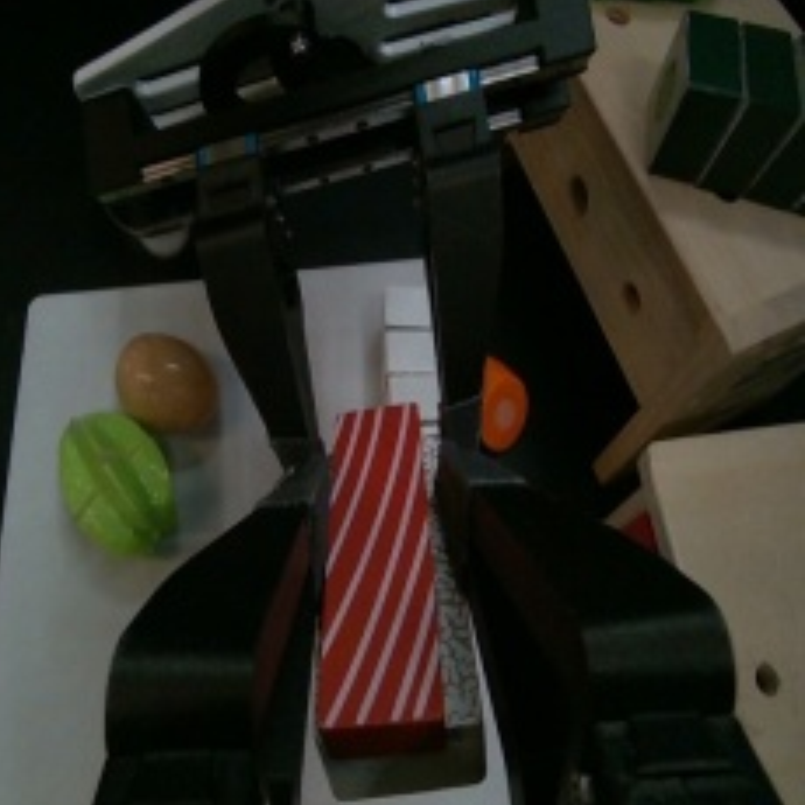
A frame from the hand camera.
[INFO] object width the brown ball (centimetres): 5.4
